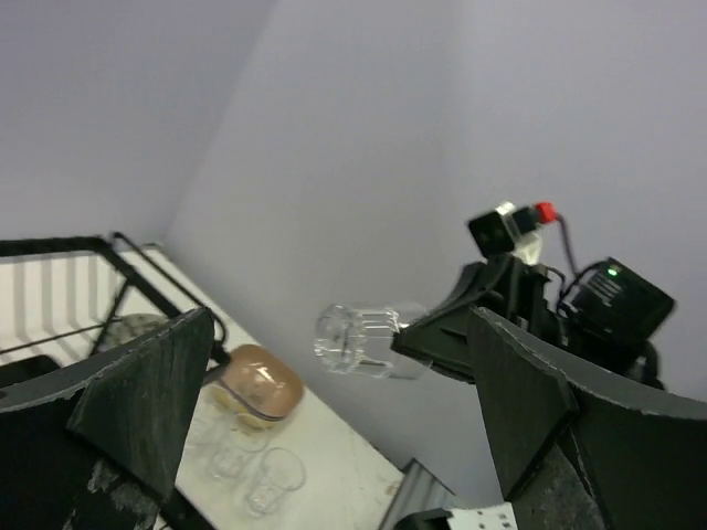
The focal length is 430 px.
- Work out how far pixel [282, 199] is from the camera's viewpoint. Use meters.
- Approx. 0.859 meters.
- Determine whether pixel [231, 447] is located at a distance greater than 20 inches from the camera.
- Yes.
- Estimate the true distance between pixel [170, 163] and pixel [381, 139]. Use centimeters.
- Approx. 40.7 centimeters.
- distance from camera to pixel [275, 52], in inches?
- Approx. 32.4 inches.
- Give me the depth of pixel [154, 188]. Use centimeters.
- Approx. 82.8 centimeters.
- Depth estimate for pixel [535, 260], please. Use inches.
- Approx. 14.3 inches.
